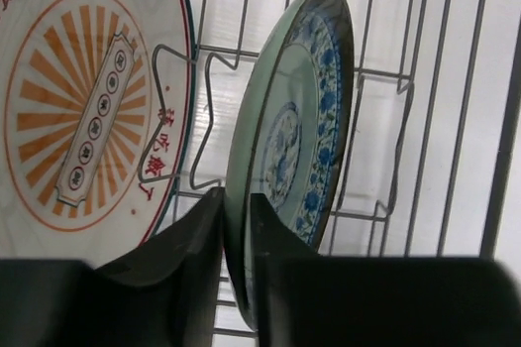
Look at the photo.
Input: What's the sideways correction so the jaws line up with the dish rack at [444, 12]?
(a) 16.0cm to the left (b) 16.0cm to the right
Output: b
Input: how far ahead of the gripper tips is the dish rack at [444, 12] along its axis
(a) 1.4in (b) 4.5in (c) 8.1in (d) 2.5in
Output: c
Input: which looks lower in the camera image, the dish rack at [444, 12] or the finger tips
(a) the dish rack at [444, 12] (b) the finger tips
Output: b
